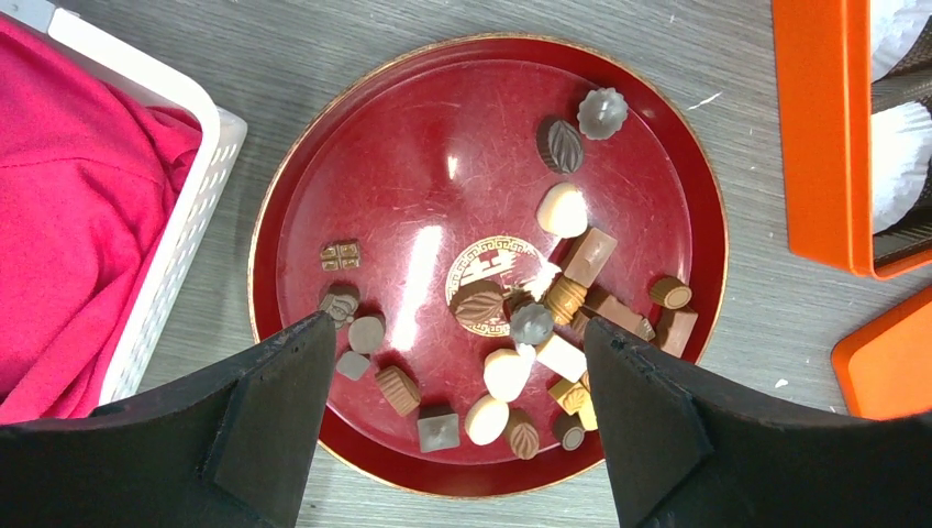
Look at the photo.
<question>What lateral correction lines the TCP up with the red plate seen at (412, 175) in mm? A rough figure will do. Leave out the unit. Positive means right.</question>
<answer>-29</answer>
<question>distance from camera to the orange lid seen at (881, 358) in mm? A rough figure will do. Leave out the unit.</question>
<answer>390</answer>
<question>If the gripper were to line up with the white basket seen at (159, 87), would it shift left or right?</question>
<answer>left</answer>
<question>Determine whether the orange lid seen at (881, 358) is positioned to the right of the gripper in the frame. Write 1 for yes and 0 for no.</question>
<answer>1</answer>
<question>The chocolate seen at (584, 263), left of the hand or right of it?</question>
<answer>right</answer>
<question>In the direction the fingers point, how far is the red plate seen at (412, 175) ahead of the jaws in mm? A rough figure will do. Leave out the unit.</question>
<answer>144</answer>
